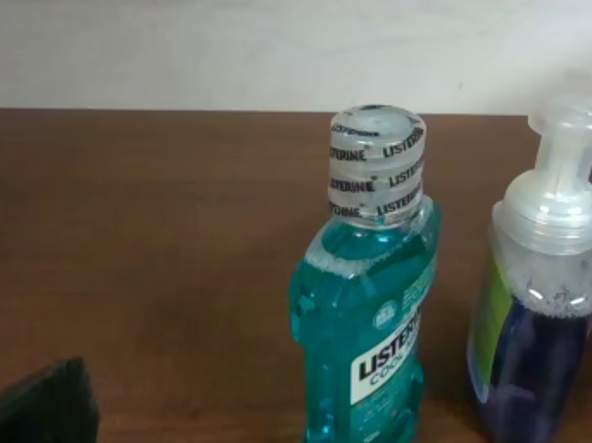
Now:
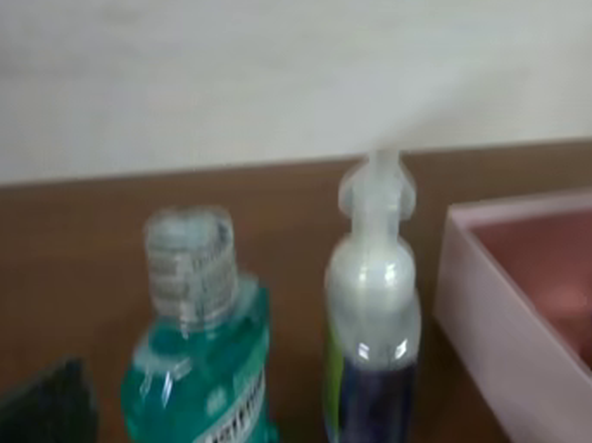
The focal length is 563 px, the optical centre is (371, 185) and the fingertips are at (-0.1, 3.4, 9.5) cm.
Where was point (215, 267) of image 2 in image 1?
[404, 162]
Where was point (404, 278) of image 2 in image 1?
out of view
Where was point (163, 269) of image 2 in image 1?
[348, 154]
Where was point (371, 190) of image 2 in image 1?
[571, 108]
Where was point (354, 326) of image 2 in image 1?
[528, 263]
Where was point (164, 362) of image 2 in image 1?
[337, 260]
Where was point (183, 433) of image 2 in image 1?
[348, 339]
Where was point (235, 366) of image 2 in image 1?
[407, 282]
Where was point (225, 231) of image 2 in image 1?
[418, 125]
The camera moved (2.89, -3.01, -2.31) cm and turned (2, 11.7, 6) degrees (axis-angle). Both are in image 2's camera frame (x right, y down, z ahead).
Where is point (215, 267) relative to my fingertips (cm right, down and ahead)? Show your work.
Match in image 1: (404, 162)
Lens distortion: small
Without the rotation = (404, 162) rotated by (-2, -11.7, -6) degrees = (287, 184)
Parallax in y = 184 − 267 = -83 px
Pixels from centre = 184 − 185 = -1 px
Depth = (focal length × move down − pixels from centre × move ahead) / parallax = (563 × (-3.01) − (-1) × (-2.31)) / (-83) = (-1694.63 − 2.31) / (-83) = -1696.94 / (-83) = 20.4 cm
Right of the camera = (x − centre x) × depth / focal length = (215 − 371) × 20.4 / 563 = -5.7 cm
Down from the camera = (y − centre y) × depth / focal length = (267 − 185) × 20.4 / 563 = 3.0 cm
From the fingertips = (right, down, depth) − fingertips = (-5.7, 3.0, 20.4) − (-0.1, 3.4, 9.5) = (-5.6, -0.4, 10.9) cm
Between the fingers? no
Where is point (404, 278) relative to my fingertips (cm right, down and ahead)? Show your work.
Match in image 1: out of view, so can't triangulate
Estimated depth ≈ 26.5 cm
Right of the camera = (x − centre x) × depth / focal length = (404 − 371) × 26.5 / 563 = 1.6 cm
Down from the camera = (y − centre y) × depth / focal length = (278 − 185) × 26.5 / 563 = 4.4 cm
From the fingertips = (right, down, depth) − fingertips = (1.6, 4.4, 26.5) − (-0.1, 3.4, 9.5) = (1.7, 1.0, 17.0) cm
Between the fingers? no
